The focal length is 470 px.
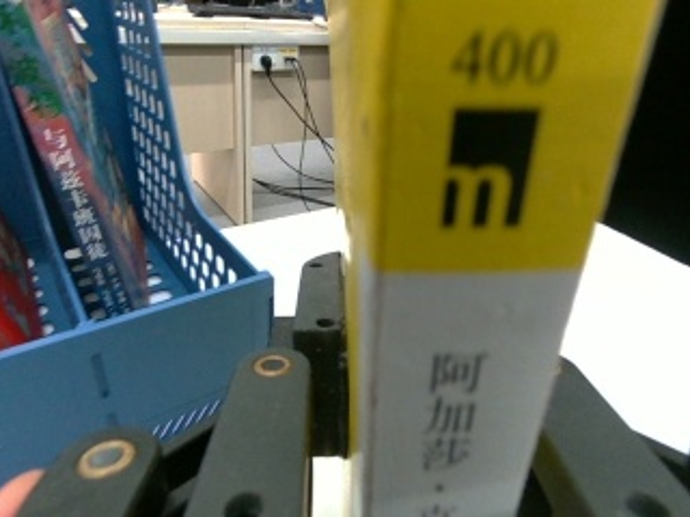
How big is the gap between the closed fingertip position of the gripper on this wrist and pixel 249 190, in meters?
1.718

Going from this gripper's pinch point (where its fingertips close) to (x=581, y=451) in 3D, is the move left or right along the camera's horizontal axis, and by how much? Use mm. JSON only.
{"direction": "right", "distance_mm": 20}

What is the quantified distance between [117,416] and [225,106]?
4.931 feet

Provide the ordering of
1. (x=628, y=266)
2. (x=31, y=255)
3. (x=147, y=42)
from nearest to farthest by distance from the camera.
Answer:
1. (x=147, y=42)
2. (x=31, y=255)
3. (x=628, y=266)

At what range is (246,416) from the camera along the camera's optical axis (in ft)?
0.202

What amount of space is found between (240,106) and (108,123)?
1.275 meters

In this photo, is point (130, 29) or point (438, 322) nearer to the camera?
point (438, 322)

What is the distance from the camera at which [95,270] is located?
24.3 centimetres

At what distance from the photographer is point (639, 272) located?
0.464 metres

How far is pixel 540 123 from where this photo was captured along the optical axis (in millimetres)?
35

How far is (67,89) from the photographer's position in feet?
0.809

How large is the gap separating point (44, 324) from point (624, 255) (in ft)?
1.747

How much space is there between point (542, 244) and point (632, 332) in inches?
16.01

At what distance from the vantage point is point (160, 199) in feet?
1.178

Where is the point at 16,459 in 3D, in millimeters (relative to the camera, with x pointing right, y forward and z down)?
(-135, 188, 83)

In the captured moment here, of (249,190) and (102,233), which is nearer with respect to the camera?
(102,233)

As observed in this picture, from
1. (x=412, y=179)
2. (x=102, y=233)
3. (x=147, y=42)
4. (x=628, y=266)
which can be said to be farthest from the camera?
(x=628, y=266)

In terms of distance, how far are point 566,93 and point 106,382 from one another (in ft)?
0.698

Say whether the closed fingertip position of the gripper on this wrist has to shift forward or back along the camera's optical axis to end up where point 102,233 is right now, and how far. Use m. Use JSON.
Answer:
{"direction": "forward", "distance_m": 0.123}

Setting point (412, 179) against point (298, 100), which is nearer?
point (412, 179)

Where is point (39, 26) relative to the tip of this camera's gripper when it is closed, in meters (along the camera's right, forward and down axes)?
(-0.145, 0.092, -0.110)

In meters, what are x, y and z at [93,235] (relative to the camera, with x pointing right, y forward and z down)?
(-0.127, 0.234, -0.011)

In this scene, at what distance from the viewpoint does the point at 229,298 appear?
21.8cm

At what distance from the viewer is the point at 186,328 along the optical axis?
210 millimetres

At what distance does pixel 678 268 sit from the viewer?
1.565 feet

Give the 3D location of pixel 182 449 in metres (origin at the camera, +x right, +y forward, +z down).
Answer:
(-0.024, 0.068, 0.028)
